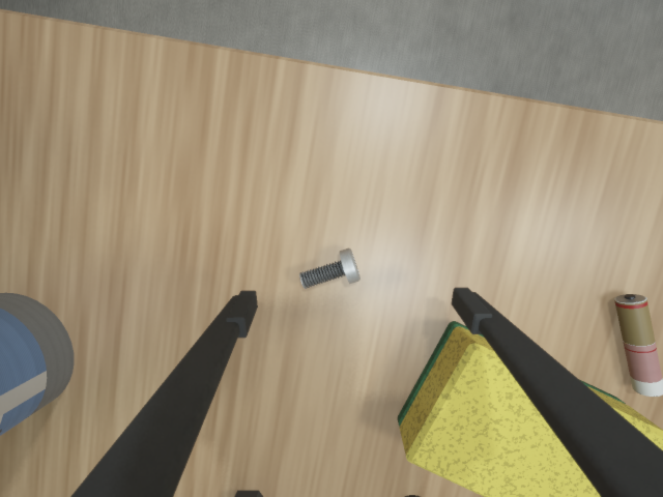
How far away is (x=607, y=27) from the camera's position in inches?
26.92

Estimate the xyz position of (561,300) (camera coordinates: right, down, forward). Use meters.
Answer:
(0.104, 0.024, 0.146)

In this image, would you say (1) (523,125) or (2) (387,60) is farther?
(2) (387,60)

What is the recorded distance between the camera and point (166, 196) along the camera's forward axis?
149 mm

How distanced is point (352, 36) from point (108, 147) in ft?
2.36

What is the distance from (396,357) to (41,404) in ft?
0.55

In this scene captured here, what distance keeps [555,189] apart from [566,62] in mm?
787

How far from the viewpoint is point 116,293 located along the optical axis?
0.16 metres

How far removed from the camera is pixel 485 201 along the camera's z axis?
0.466 ft

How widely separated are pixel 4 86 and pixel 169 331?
13.3cm

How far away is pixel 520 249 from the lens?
14.4 centimetres

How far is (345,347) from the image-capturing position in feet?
0.51

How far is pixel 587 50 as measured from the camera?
69.1 cm

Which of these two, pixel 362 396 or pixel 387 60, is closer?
pixel 362 396

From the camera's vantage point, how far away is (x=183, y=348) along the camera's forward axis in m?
0.16

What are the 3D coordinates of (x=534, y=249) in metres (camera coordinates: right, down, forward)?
(0.090, 0.000, 0.144)

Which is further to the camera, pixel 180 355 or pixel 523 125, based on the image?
pixel 180 355
